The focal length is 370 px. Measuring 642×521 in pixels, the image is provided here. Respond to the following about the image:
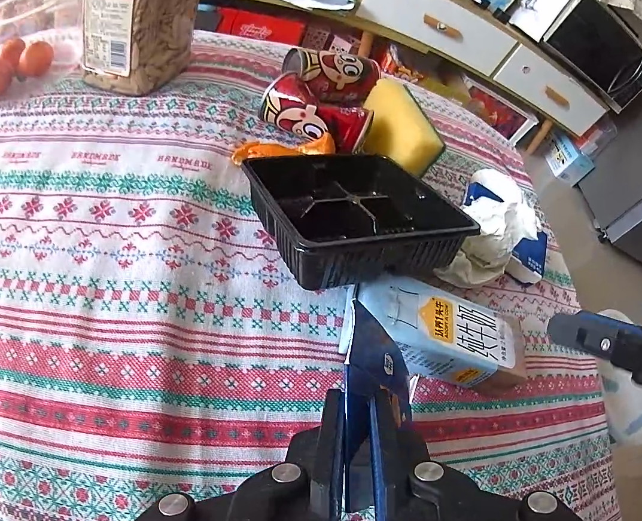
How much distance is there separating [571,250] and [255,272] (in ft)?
4.000

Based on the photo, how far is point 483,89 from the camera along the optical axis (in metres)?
1.084

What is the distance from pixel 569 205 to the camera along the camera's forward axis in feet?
3.999

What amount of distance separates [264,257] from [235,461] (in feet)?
0.402

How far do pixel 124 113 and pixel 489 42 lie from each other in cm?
107.0

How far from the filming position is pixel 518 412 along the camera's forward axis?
0.225m

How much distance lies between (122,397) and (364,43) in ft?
3.730

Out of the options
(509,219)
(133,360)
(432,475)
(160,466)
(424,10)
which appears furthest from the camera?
(424,10)

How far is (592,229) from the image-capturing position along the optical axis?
1.214m

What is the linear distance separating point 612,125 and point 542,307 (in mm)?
1377

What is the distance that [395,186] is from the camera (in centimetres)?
25.9

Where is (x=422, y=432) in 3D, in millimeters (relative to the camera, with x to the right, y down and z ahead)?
(59, 101, 194)

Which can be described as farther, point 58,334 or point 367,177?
point 367,177

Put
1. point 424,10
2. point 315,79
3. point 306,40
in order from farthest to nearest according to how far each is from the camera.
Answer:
point 306,40 > point 424,10 > point 315,79

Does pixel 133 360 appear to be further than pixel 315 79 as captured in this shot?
No

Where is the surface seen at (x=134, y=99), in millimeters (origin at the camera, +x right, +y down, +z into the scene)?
(-164, -144, 270)

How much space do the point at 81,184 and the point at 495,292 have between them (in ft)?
1.081

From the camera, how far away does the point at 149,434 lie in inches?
5.73

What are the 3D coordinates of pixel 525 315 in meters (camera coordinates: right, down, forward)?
(0.176, 0.044, 0.280)

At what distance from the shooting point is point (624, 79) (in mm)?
830

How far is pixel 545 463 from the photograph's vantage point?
0.204m

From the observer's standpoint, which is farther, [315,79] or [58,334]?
[315,79]

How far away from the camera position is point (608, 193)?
3.716 feet
